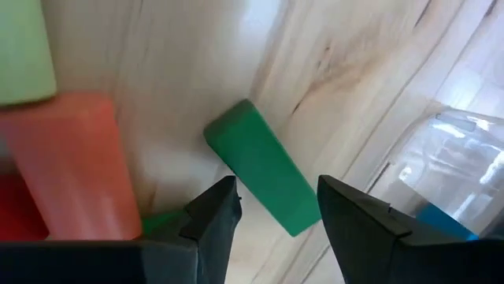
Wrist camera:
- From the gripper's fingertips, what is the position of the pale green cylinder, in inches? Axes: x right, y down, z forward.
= (-2.9, -1.7, -1.6)
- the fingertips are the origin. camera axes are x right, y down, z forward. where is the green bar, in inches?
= (-0.3, -0.3, 0.0)
